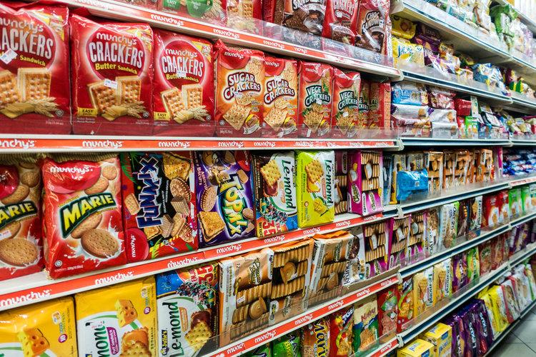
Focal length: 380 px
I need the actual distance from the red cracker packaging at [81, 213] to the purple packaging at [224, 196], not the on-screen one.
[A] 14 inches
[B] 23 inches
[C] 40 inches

[A] 14 inches

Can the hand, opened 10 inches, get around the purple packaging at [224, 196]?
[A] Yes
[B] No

[A] Yes

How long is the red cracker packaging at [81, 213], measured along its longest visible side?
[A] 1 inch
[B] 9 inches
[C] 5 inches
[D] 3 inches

[B] 9 inches

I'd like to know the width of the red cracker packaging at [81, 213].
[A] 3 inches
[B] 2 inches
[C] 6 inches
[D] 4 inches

[C] 6 inches

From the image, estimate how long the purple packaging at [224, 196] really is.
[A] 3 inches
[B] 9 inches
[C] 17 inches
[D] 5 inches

[B] 9 inches

